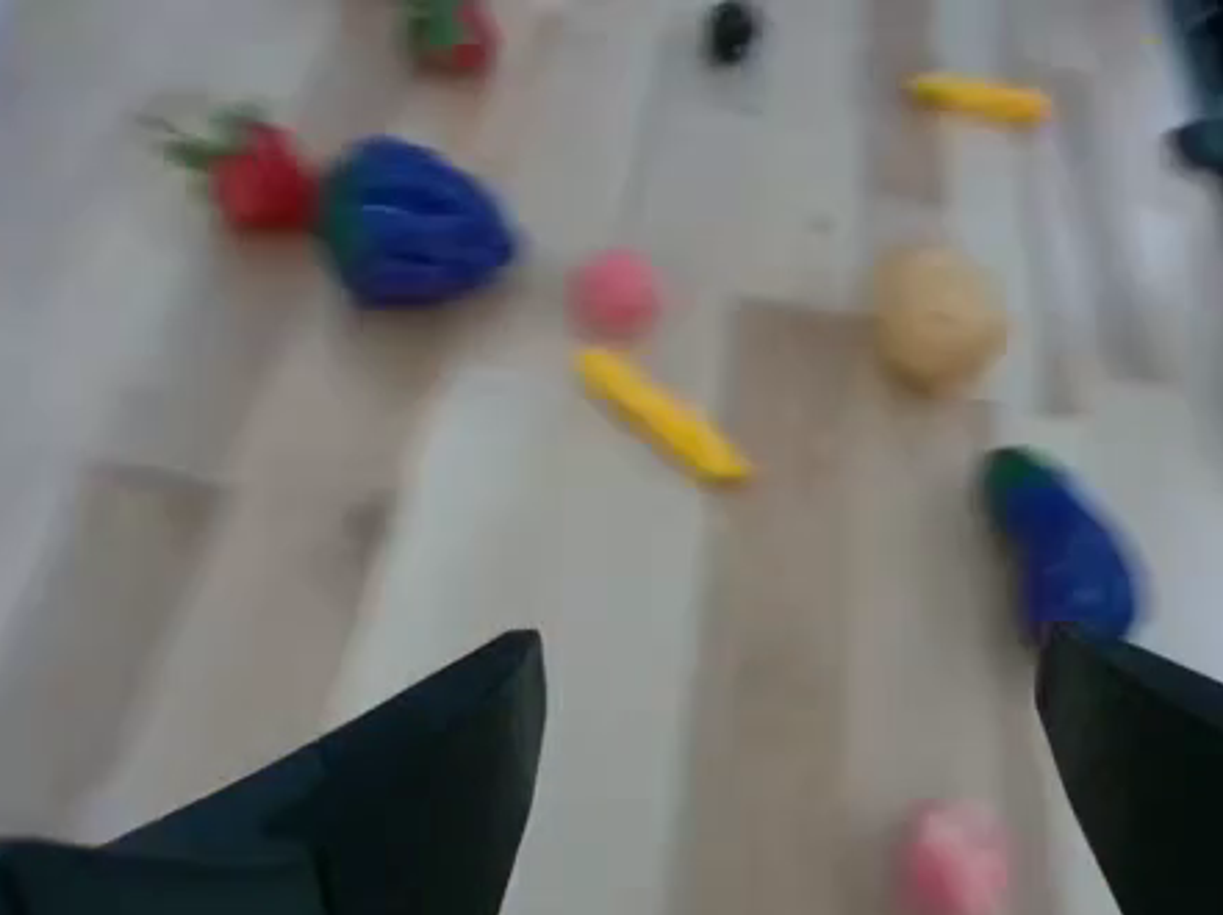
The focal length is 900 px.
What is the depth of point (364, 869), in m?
0.063
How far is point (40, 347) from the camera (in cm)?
25.6
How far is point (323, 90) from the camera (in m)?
0.335
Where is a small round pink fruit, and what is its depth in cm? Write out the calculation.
Position in the image: (614, 289)
Edge pixels: (569, 293), (658, 293)
Size in the image = 658 - 569 = 89 px
True size ~ 3.1 cm
Depth = focal length * true size / size in the image = 900 * 3.1 / 89 = 31.3 cm
